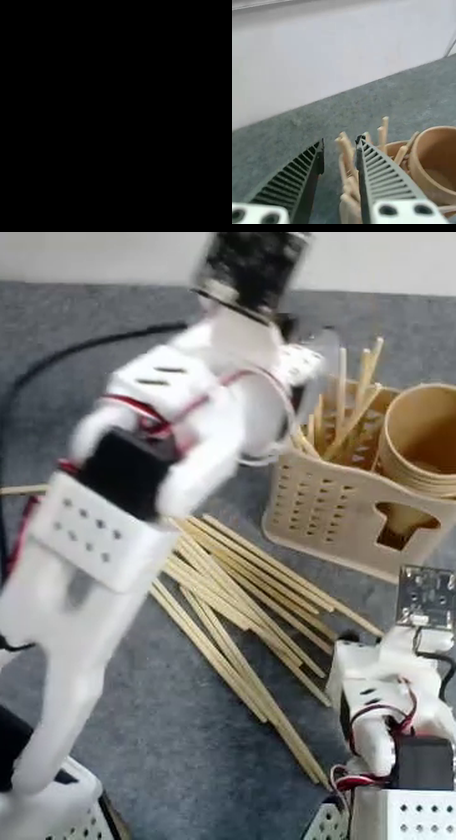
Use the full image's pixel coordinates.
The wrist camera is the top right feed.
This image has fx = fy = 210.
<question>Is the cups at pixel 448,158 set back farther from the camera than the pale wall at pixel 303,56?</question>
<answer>no</answer>
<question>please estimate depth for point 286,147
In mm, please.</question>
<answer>415 mm from the camera.</answer>
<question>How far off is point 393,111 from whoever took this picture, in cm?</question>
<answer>Somewhere near 48.5 cm.</answer>
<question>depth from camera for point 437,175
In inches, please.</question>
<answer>It's about 10.6 in away.</answer>
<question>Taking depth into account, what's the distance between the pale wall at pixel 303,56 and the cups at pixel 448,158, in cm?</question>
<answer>About 29.5 cm.</answer>
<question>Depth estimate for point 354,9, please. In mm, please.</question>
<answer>The camera is 384 mm from point 354,9.</answer>
